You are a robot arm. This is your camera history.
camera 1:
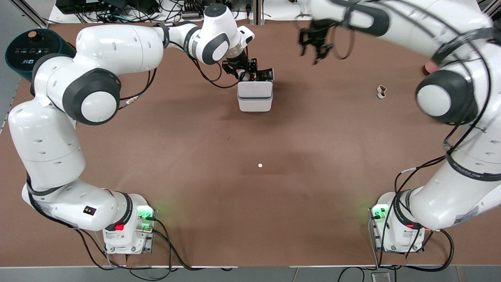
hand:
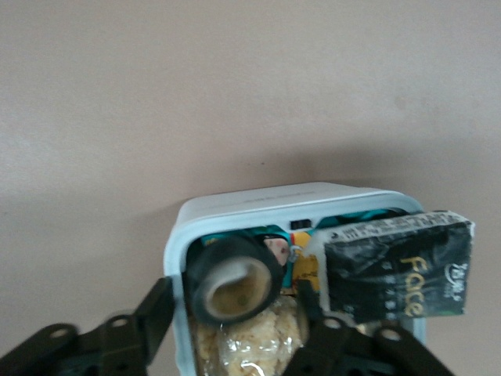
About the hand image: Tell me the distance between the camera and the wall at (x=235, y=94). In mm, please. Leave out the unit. 261
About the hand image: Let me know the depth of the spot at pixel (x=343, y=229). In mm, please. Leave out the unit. 154
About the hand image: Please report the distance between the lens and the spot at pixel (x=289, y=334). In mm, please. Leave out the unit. 165
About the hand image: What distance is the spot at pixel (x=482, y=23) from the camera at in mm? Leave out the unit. 298
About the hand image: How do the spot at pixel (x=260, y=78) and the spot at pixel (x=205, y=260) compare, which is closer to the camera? spot at pixel (x=205, y=260)
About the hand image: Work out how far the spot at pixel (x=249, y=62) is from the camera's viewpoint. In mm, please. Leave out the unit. 260
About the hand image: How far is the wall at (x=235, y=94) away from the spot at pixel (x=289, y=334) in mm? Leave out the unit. 191
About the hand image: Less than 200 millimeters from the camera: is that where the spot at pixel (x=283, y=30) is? no
